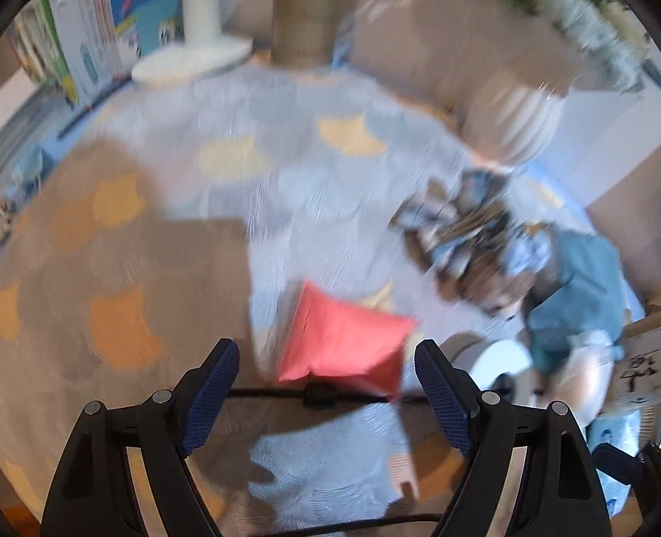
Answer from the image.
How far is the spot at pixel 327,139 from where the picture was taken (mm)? Approximately 184 mm.
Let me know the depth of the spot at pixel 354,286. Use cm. Approximately 14.5 cm.
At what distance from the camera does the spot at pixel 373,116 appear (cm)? Approximately 20.5 cm.
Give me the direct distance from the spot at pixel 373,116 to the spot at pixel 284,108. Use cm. Approximately 7.7 cm.
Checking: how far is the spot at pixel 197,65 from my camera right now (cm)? Approximately 18.8 cm.
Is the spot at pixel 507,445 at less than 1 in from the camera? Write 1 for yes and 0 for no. 0
